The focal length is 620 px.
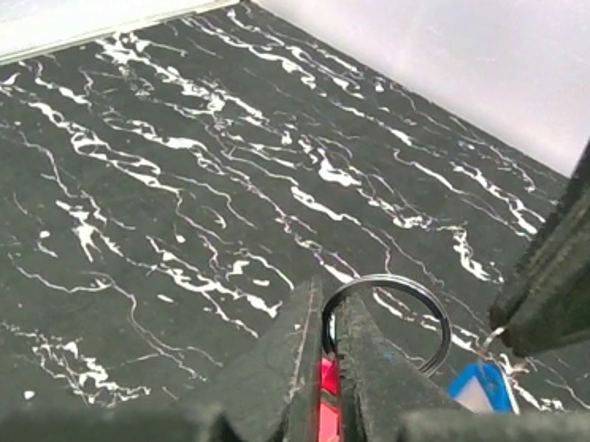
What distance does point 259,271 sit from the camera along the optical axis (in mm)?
453

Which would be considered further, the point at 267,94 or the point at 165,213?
the point at 267,94

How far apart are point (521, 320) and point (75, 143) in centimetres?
43.2

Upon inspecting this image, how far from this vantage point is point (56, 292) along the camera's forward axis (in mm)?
395

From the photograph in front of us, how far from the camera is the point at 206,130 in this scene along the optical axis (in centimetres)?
57.4

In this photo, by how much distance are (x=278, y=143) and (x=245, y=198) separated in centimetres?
9.6

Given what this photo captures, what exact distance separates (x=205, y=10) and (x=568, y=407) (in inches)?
23.86

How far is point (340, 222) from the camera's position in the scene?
52.0 cm

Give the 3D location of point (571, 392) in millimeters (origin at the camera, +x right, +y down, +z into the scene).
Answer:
(201, 125, 437)

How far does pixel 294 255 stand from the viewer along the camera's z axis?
0.475 metres

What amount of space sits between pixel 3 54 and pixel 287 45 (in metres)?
0.317

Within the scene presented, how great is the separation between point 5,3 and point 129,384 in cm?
40.1

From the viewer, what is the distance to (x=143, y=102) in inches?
23.00

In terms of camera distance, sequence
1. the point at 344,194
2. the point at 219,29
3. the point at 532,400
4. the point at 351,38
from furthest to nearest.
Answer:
the point at 351,38
the point at 219,29
the point at 344,194
the point at 532,400

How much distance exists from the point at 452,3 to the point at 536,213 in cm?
28.3

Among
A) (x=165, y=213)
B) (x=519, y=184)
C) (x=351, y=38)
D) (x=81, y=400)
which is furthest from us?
(x=351, y=38)

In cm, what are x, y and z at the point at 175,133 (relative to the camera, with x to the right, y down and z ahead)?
(-10.5, -7.7, 55.9)

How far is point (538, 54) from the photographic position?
2.292ft

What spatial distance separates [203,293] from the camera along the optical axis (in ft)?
1.389

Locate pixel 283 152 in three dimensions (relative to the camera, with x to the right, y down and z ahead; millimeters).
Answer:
(-10, -63, 578)

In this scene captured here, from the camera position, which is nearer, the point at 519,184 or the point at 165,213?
the point at 165,213

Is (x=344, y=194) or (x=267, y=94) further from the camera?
(x=267, y=94)

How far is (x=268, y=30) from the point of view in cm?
77.8
